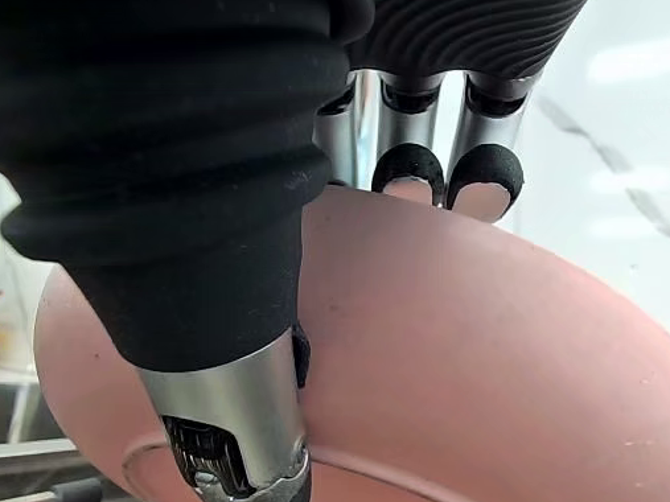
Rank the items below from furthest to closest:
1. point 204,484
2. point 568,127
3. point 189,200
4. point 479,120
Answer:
point 568,127 → point 479,120 → point 204,484 → point 189,200

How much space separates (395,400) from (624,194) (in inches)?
15.18

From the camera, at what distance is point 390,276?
0.079 m

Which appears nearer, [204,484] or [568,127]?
[204,484]

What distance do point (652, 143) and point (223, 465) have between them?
44.6 cm

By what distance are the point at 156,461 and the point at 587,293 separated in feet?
0.445

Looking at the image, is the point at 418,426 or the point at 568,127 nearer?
the point at 418,426

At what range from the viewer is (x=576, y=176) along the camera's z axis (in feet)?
1.263

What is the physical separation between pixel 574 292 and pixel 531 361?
0.059 feet

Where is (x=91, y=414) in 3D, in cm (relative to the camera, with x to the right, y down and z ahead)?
(-6.9, 4.7, 11.6)

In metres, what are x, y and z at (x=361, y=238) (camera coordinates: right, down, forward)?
(0.005, -0.002, 0.080)

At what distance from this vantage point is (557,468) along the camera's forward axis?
0.271 feet

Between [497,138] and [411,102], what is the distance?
0.029 metres

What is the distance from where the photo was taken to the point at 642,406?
8.4 centimetres

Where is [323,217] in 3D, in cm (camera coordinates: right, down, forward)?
(-0.2, -0.7, 8.4)

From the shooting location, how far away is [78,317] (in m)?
0.108

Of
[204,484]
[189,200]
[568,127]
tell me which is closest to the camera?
[189,200]

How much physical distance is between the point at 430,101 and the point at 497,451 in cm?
10.3

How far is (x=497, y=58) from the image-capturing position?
8.6 cm

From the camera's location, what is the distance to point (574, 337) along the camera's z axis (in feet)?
0.265

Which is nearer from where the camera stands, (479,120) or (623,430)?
(623,430)

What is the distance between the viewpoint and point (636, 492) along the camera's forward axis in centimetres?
8.7

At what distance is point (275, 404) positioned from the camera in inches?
2.69
